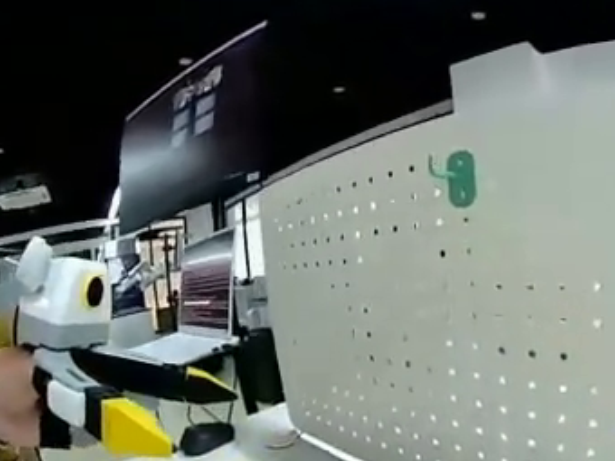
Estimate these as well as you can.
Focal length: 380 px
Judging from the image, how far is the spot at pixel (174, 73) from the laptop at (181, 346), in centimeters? 303.0 cm
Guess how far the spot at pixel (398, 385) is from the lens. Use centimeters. 34.7 cm
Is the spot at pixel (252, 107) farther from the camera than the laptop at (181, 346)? no
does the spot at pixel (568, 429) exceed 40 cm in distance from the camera no
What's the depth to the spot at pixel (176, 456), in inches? 20.2 in
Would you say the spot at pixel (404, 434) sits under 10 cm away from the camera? no
